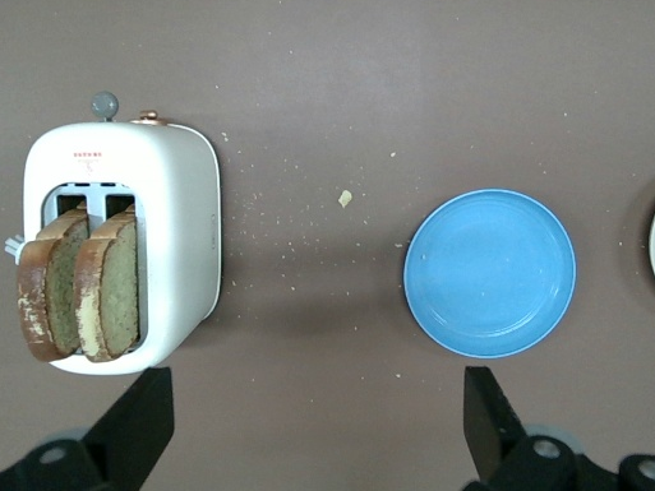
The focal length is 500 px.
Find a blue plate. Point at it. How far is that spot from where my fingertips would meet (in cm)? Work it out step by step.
Where the fingertips would meet: at (320, 377), depth ~ 16.4 cm
Blue plate: at (490, 273), depth ~ 58.3 cm
Forward = object depth - fingertip depth = 58.3 - 16.4 = 41.9 cm
Right of the fingertips ~ 17.5 cm
Down from the fingertips ~ 3.6 cm
Straight-line distance = sqrt(forward**2 + right**2 + down**2) = sqrt(41.9**2 + 17.5**2 + 3.6**2) = 45.6 cm
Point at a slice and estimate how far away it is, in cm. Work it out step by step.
Pixel: (47, 258)
Edges: (43, 360), (55, 219)
Apparent span = sqrt((55 - 43)**2 + (360 - 219)**2) = 142 px
True span ~ 10.7 cm
Distance from the camera = focal length * true span / apparent span = 500 * 10.7 / 142 = 37.7 cm
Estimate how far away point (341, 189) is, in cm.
57.7
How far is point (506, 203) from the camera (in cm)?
57.0
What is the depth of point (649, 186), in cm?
58.0
